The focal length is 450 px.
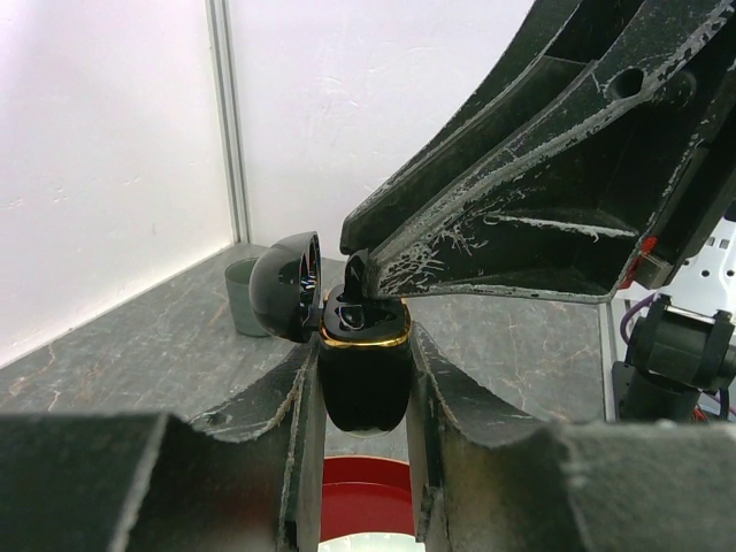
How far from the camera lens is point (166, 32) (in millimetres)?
729

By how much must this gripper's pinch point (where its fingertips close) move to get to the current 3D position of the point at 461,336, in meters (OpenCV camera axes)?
(0.127, 0.066, 0.497)

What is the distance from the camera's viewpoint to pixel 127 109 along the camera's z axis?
0.693m

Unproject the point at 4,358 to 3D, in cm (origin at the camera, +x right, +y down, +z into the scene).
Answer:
(-48.2, 10.5, 57.9)

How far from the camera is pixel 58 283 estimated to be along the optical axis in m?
0.642

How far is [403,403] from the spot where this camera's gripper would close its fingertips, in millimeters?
45

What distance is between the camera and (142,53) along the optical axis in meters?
0.697

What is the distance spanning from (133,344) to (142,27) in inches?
19.14

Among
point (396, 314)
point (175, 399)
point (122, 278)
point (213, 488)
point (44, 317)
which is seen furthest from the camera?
point (122, 278)

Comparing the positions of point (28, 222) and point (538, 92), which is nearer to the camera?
point (538, 92)

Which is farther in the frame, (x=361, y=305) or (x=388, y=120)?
(x=388, y=120)

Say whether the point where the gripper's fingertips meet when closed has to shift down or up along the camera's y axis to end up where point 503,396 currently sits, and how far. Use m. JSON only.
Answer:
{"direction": "down", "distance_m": 0.122}

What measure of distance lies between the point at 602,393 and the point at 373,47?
24.57 inches

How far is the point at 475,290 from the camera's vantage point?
0.133 m

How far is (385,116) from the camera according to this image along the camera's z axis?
0.779 m

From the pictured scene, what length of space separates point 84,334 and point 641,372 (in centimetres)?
71.0

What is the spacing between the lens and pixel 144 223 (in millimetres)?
763

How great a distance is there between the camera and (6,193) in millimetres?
562

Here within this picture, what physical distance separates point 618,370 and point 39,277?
779mm

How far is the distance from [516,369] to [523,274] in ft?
1.561

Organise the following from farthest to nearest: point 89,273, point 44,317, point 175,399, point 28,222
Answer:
point 89,273, point 44,317, point 28,222, point 175,399

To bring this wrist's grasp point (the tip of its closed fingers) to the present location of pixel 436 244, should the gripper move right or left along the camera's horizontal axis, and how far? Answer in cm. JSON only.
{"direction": "right", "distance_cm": 1.8}

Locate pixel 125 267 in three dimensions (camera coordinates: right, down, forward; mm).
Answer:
(-413, -17, 744)

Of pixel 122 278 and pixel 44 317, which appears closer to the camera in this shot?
pixel 44 317

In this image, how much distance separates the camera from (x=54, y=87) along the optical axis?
0.592m

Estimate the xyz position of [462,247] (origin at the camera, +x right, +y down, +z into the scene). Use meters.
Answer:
(0.025, -0.008, 0.125)

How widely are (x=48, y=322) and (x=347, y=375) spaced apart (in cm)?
70.8
